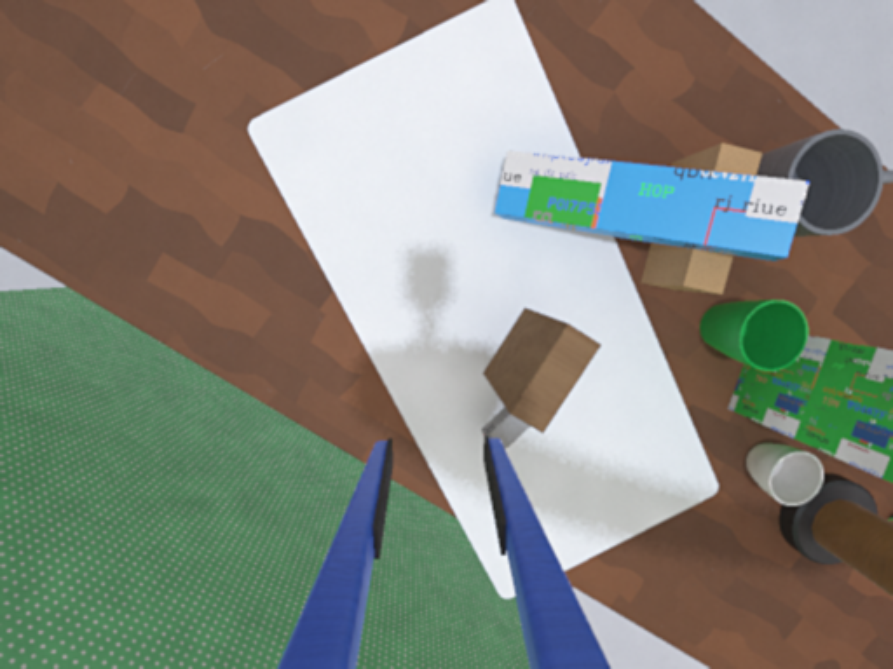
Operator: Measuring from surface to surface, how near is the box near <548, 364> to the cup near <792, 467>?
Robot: Around 23.8 cm.
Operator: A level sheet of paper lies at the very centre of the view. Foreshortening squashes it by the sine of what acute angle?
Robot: Around 80 deg.
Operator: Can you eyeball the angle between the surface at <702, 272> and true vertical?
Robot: Around 90 deg.
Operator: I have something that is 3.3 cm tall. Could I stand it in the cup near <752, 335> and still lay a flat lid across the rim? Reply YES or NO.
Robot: YES.
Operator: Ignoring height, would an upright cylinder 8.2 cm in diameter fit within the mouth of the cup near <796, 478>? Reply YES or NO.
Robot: NO.
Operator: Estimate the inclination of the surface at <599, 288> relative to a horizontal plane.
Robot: Around 0 deg.
